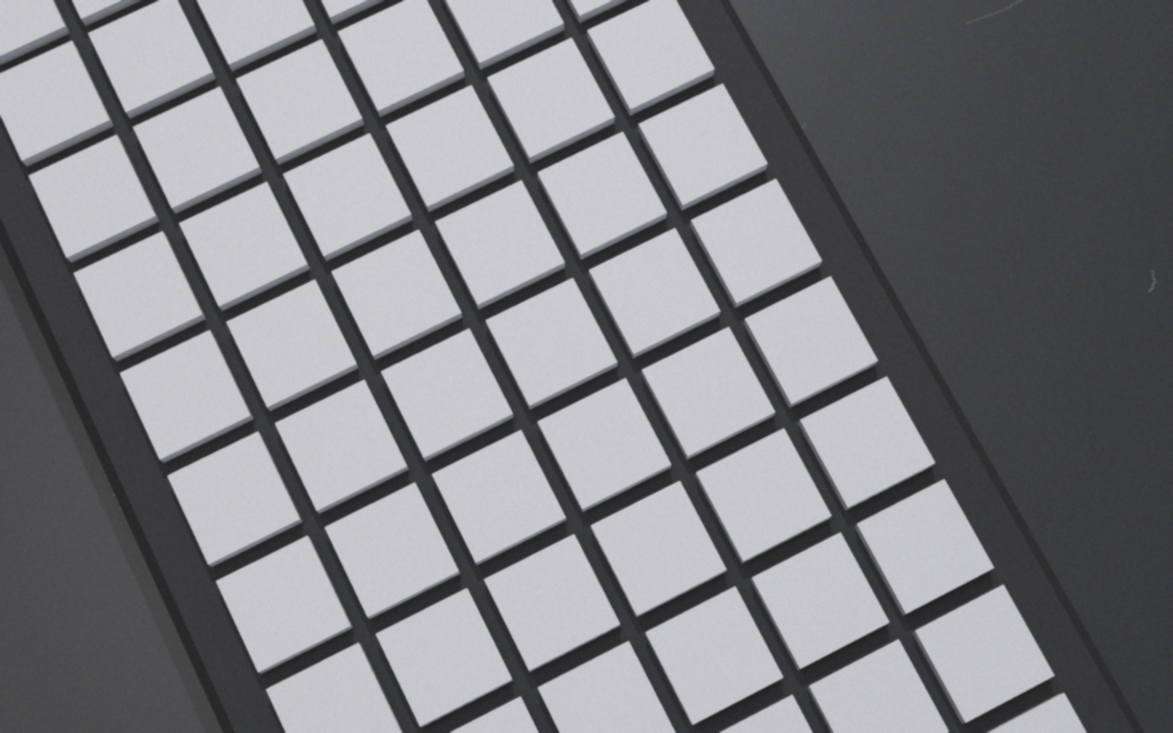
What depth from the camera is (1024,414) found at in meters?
0.318

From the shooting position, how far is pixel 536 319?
0.304m

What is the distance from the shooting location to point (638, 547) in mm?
296

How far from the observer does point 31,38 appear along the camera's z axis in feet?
1.037

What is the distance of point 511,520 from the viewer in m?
0.297

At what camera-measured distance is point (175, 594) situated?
0.975ft

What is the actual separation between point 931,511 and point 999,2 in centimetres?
9.9

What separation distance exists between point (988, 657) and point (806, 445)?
1.73 inches

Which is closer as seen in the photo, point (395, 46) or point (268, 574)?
point (268, 574)

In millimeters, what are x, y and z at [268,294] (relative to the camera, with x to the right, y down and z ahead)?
(-53, -12, 309)

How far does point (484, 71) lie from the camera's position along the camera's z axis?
318 millimetres

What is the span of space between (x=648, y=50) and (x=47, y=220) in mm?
105

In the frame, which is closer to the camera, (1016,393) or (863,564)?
(863,564)

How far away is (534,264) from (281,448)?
5.1 cm

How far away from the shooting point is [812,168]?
0.314 metres

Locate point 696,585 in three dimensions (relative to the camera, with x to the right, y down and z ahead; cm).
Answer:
(1.8, 3.5, 29.5)

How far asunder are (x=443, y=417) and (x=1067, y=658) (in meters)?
0.107

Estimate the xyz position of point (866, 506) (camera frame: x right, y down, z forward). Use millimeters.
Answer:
(45, 23, 300)

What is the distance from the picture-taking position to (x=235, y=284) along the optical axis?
0.306 meters

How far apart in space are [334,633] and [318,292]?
56mm
